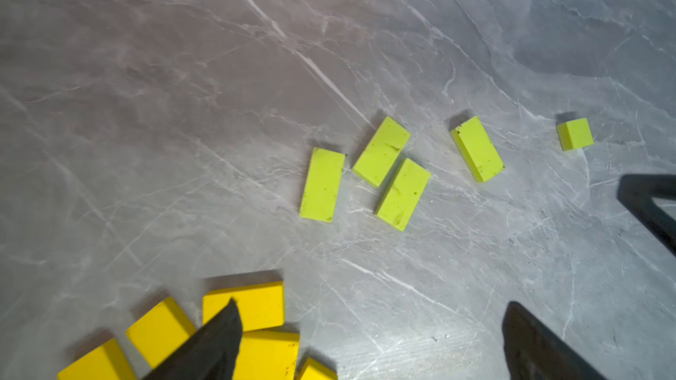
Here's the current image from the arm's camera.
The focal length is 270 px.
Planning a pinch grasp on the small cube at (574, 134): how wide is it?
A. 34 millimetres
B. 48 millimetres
A.
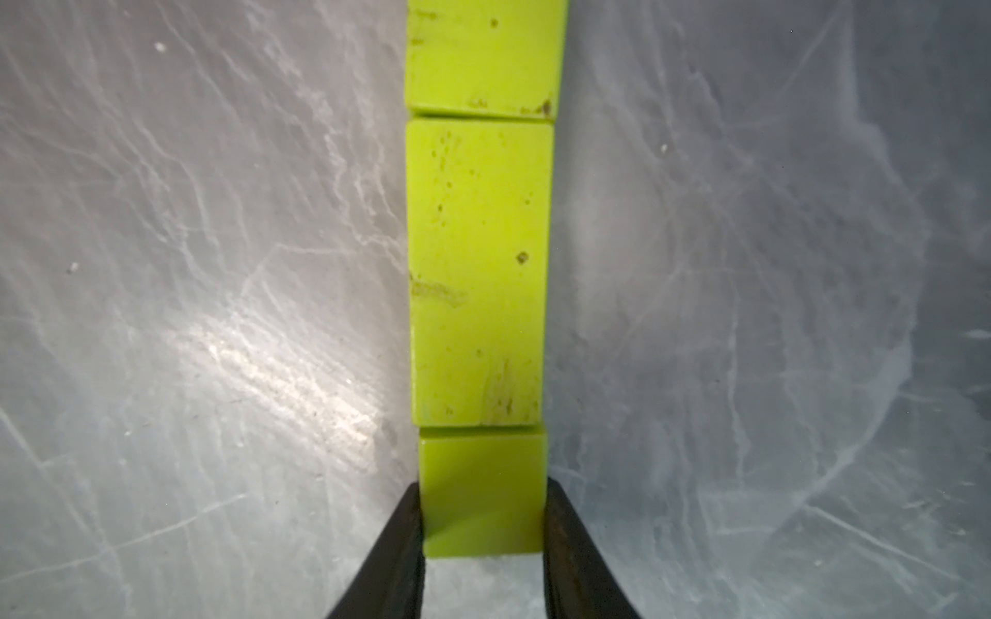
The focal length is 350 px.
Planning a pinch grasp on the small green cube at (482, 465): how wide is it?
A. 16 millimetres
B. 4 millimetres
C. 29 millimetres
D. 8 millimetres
C.
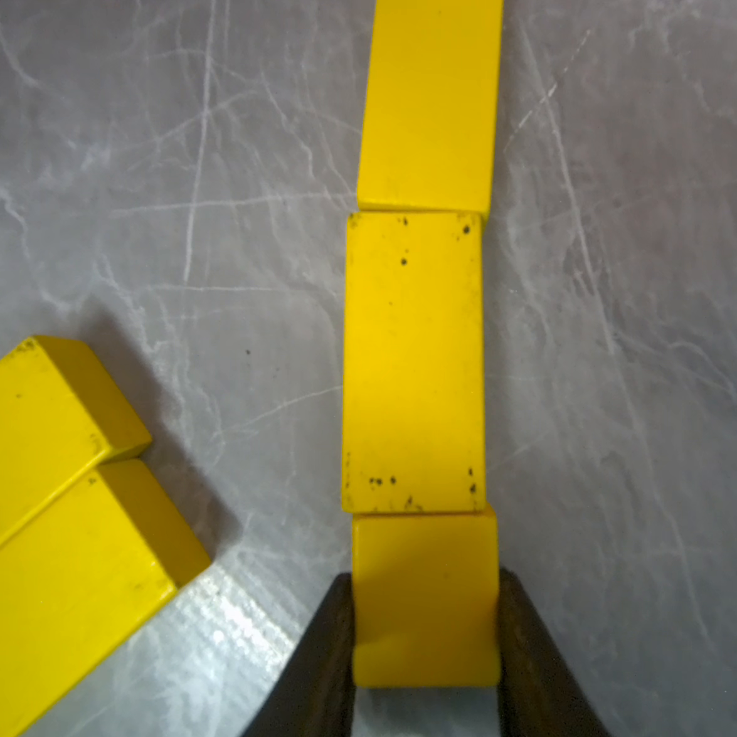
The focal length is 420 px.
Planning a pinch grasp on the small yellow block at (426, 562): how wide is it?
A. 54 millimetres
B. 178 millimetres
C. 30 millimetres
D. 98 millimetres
C.
